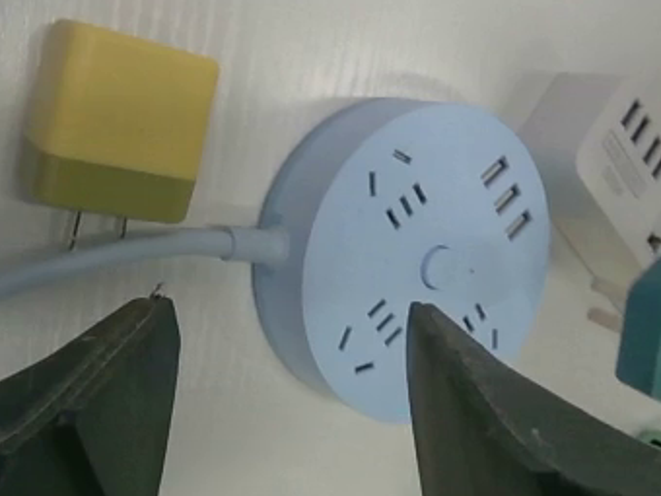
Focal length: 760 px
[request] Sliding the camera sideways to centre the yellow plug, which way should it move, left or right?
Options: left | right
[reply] left
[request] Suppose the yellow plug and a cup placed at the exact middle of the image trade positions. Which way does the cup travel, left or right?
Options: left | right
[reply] left
